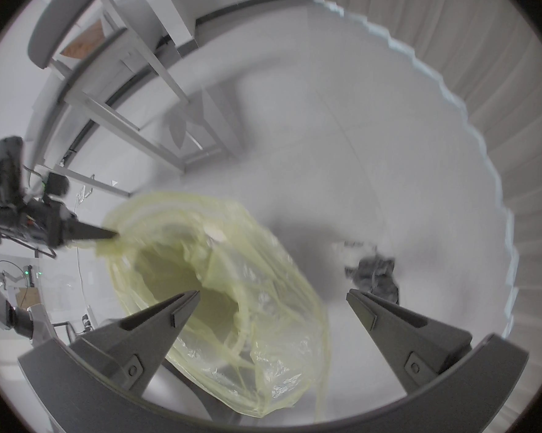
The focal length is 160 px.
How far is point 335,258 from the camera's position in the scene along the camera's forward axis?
0.381m

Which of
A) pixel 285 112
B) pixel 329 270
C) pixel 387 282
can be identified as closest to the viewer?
pixel 387 282

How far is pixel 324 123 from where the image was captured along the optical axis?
1.444 feet

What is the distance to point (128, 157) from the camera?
1.958 ft

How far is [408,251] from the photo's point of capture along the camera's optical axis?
0.344 meters

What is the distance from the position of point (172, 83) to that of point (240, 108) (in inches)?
12.76

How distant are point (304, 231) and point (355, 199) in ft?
0.539

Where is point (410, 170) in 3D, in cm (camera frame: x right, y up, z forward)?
(42.2, 13.9, 37.1)

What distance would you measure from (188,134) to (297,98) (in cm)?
42.9

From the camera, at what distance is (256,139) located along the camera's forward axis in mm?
472

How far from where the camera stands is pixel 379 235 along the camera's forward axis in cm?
36.7

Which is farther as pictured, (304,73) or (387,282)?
(304,73)

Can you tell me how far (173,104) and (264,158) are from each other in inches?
23.59

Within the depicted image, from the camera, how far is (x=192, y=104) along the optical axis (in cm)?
56.3

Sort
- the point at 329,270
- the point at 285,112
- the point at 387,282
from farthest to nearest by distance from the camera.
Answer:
1. the point at 285,112
2. the point at 329,270
3. the point at 387,282

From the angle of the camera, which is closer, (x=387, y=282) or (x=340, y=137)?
(x=387, y=282)

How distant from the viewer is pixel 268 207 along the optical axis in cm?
43.2

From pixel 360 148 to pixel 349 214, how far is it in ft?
0.664

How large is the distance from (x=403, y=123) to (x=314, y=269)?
565 mm

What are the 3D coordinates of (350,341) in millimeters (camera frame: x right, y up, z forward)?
(216, -343, 335)

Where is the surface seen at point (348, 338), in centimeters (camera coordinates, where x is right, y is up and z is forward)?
(21.0, -33.2, 33.8)

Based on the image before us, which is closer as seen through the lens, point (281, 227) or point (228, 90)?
point (281, 227)

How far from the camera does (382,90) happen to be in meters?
0.421
